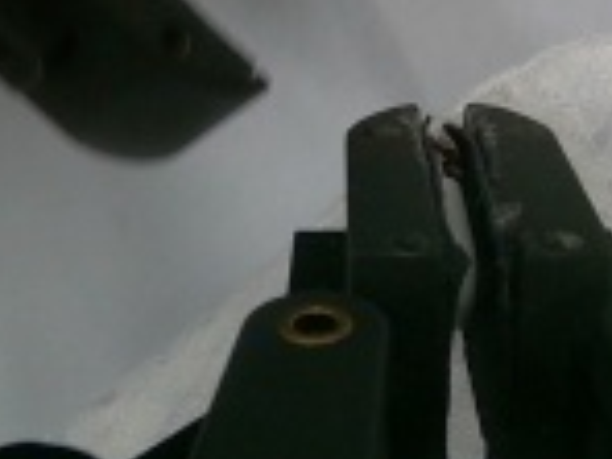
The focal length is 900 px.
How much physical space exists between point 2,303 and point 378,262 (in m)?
0.121

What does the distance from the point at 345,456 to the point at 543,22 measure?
124mm

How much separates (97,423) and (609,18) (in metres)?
0.116

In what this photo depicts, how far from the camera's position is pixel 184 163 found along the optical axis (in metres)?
0.175

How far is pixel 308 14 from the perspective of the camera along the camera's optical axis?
0.586 feet

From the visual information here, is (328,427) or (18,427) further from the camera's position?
(18,427)

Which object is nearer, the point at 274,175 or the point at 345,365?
the point at 345,365

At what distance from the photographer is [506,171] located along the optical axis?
3.32 inches

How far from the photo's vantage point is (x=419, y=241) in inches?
2.98

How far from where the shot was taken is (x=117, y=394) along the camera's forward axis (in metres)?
0.162

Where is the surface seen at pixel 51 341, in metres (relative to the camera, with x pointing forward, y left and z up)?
(0.171, 0.046, -0.020)

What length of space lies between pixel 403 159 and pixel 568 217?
18 millimetres

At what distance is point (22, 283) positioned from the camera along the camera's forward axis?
177mm

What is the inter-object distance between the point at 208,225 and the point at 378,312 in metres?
0.100

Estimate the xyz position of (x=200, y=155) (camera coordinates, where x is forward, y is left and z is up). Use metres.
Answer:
(0.175, 0.020, 0.014)

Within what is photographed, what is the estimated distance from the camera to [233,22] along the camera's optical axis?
0.603 ft

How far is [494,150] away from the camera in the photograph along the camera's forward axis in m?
0.088

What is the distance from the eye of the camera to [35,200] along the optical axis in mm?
183

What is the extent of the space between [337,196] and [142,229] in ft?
0.124

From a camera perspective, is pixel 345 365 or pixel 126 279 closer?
pixel 345 365

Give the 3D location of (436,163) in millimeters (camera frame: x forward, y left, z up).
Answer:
(90, -13, 7)
